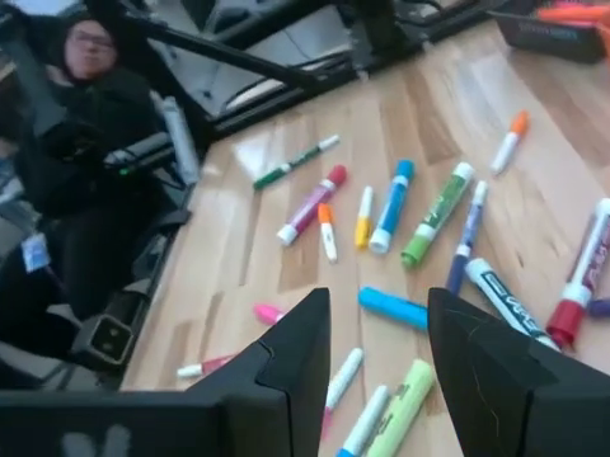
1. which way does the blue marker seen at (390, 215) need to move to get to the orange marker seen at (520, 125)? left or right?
right
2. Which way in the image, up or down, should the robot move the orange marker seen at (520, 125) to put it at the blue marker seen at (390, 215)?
down
